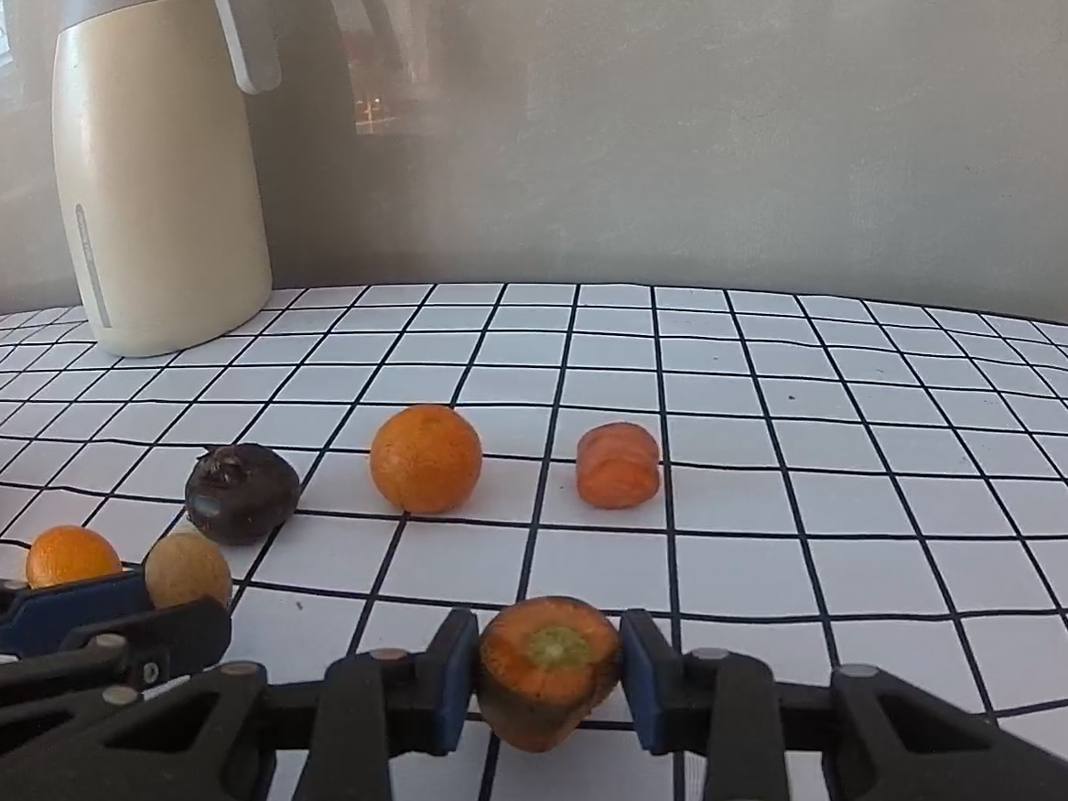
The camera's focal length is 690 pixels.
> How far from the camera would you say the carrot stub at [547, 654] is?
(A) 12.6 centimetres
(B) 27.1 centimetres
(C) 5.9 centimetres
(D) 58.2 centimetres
(A)
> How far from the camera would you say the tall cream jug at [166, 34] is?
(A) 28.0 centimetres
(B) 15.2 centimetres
(A)
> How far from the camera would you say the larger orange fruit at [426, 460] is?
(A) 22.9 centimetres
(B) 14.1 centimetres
(A)
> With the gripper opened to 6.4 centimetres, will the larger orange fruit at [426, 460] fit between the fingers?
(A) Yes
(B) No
(A)
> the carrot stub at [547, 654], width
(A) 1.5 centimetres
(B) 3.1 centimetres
(B)
